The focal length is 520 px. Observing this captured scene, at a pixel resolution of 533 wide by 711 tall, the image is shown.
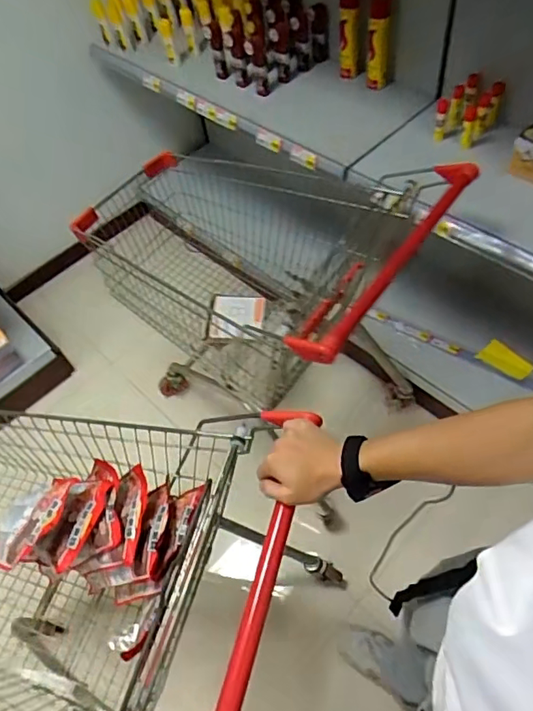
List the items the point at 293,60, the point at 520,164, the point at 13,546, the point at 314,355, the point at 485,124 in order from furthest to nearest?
the point at 293,60 → the point at 485,124 → the point at 520,164 → the point at 13,546 → the point at 314,355

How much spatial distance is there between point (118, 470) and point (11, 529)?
0.760 feet

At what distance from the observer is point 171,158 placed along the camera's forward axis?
138.3cm

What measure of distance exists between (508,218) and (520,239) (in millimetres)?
52

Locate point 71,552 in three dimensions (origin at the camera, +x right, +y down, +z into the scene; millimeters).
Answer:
(-365, 369, 989)

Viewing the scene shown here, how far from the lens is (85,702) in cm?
100.8

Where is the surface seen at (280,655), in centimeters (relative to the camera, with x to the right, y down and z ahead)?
(3.9, 79.5, 139.5)

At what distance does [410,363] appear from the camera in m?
1.619

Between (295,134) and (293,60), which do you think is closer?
(293,60)

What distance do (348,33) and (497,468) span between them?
1.196 metres

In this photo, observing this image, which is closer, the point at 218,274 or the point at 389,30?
the point at 389,30

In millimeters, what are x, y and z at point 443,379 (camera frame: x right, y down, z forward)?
(553, 76, 1602)

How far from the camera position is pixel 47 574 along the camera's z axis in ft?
3.633

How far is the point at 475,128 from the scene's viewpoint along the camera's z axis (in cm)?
118.5

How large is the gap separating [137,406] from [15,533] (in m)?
0.870

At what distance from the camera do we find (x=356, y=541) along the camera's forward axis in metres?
1.507

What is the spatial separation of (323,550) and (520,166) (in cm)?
111.7

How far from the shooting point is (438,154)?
1.250 m

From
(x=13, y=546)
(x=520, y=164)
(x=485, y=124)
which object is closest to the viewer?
(x=13, y=546)

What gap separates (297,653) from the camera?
1.403 metres

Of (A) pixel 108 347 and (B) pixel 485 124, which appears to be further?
(A) pixel 108 347

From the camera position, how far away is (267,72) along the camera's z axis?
4.637 feet

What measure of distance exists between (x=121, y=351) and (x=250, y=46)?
112.6 centimetres
